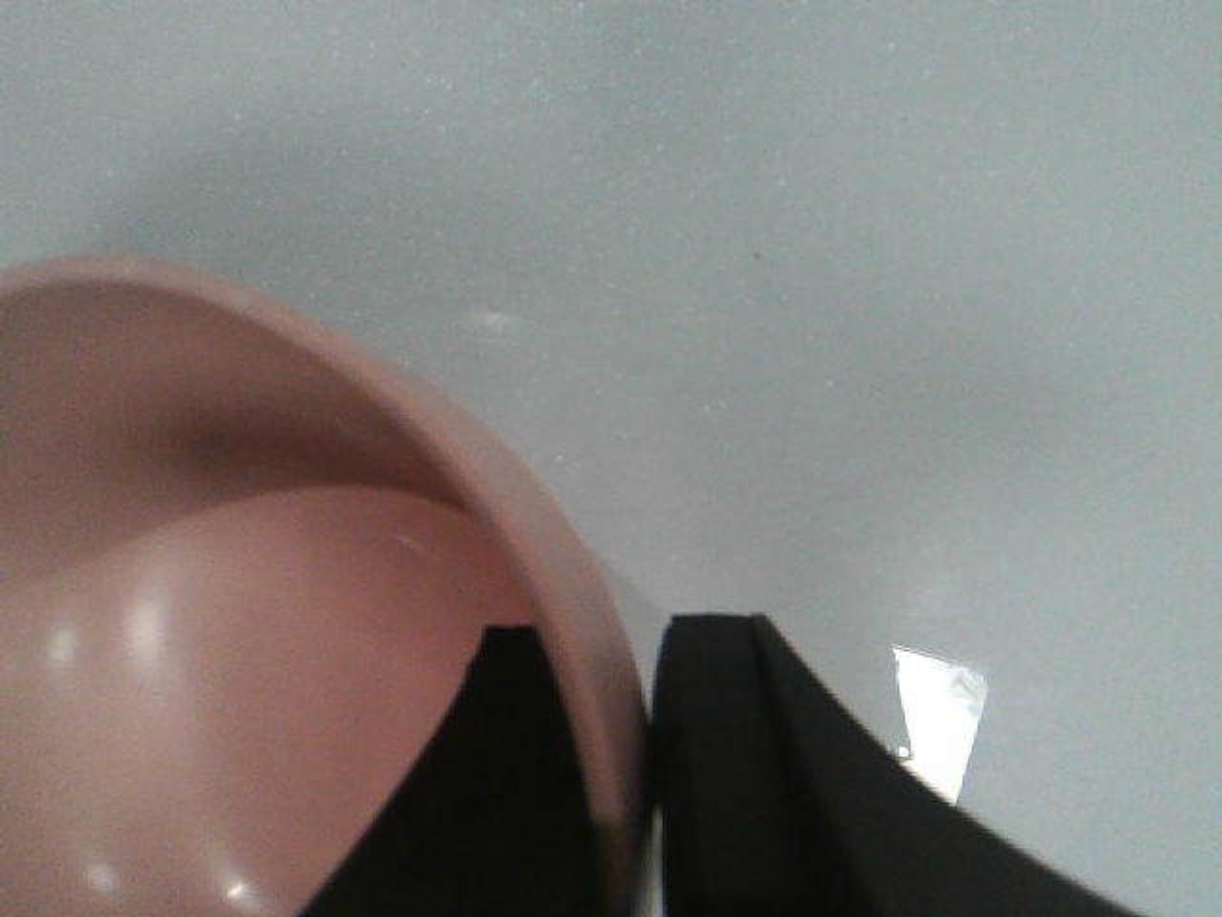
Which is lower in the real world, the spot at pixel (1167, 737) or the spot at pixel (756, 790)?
The spot at pixel (1167, 737)
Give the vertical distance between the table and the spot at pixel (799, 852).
98mm
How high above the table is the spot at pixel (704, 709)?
80mm
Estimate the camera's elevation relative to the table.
175mm
